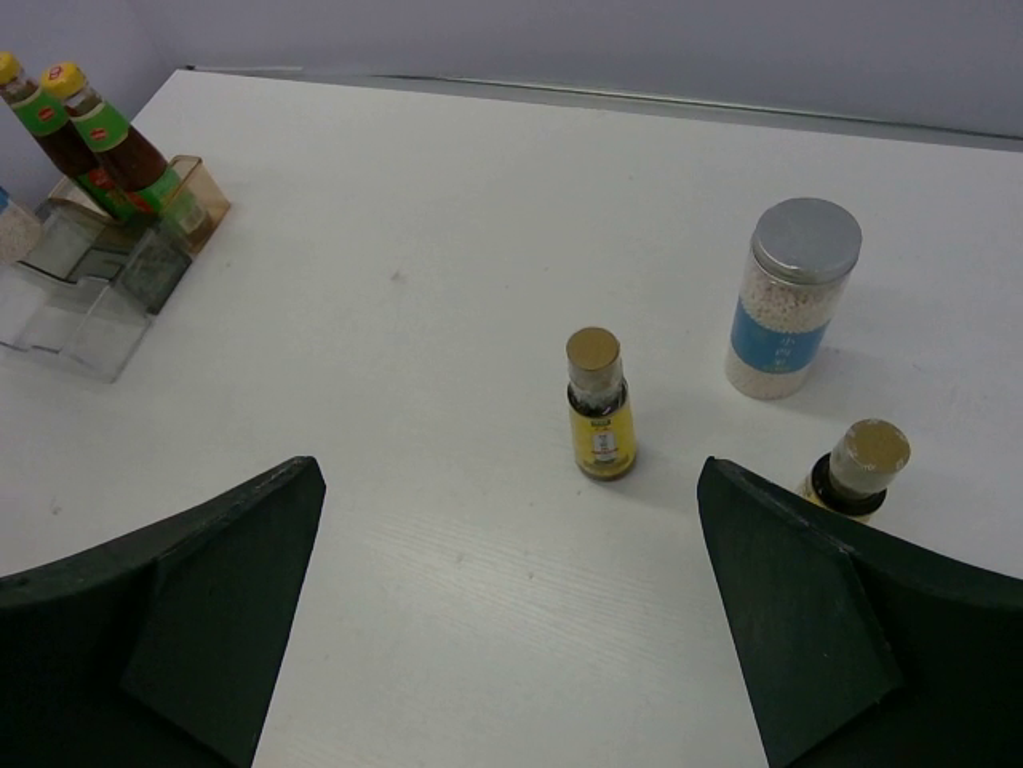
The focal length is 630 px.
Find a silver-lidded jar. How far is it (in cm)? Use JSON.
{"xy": [804, 247], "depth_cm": 35.1}
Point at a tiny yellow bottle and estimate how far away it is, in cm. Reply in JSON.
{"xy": [598, 391], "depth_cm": 35.2}
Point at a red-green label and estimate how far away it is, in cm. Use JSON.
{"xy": [40, 111], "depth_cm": 54.7}
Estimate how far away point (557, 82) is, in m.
0.721
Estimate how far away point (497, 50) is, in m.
0.712
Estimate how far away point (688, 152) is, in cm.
60.9
